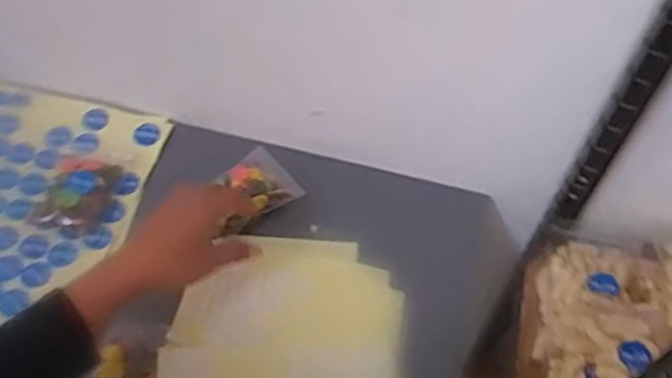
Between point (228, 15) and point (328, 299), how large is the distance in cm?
27.8

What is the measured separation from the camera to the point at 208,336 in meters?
0.631

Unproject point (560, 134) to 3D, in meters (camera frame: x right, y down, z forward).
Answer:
(0.223, -0.055, 0.694)

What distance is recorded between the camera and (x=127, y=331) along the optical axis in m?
0.623

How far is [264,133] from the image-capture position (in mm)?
735

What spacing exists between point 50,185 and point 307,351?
0.312 m

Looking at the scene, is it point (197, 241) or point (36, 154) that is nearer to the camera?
point (197, 241)

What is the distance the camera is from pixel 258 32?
654 mm

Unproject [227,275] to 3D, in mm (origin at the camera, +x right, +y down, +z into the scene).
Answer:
(-104, 83, 670)

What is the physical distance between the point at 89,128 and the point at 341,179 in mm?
279

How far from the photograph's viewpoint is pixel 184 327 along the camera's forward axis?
0.634 m

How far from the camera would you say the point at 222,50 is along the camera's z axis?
0.663 metres

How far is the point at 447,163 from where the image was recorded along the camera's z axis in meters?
0.740

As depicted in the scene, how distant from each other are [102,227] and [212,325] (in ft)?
0.504

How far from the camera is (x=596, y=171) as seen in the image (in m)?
0.638

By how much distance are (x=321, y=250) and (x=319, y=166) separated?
10.5 cm

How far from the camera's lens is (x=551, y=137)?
69.8cm

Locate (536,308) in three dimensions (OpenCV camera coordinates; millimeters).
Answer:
(199, 119, 690)

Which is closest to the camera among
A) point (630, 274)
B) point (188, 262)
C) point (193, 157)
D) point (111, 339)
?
point (188, 262)

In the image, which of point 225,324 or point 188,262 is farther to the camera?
point 225,324

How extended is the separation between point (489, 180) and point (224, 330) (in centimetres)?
31.4

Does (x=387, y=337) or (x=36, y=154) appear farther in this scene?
(x=36, y=154)

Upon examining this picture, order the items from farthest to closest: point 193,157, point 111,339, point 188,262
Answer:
point 193,157 → point 111,339 → point 188,262
